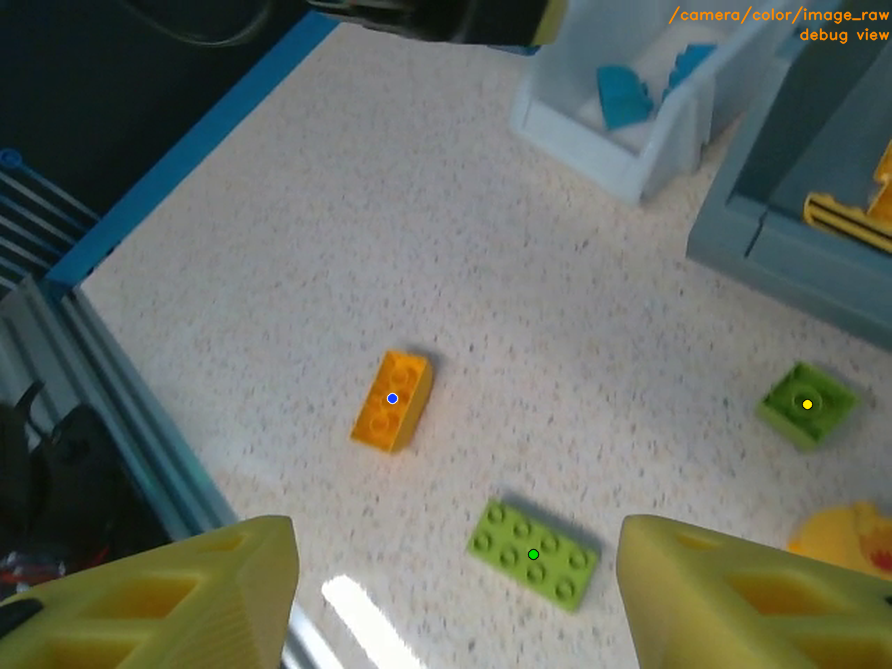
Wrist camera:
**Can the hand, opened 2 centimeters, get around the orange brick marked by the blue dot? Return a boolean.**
false

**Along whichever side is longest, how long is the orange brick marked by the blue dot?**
I make the orange brick marked by the blue dot about 6.5 centimeters.

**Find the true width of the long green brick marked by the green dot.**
Something like 3.2 centimeters.

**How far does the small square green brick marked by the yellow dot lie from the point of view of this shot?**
Roughly 26.9 centimeters from the viewpoint.

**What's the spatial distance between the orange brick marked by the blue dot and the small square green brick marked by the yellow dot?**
Approximately 23.1 centimeters.

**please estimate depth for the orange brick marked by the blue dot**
Close to 35.2 centimeters.

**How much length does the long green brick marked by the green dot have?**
I'd guess 6.3 centimeters.

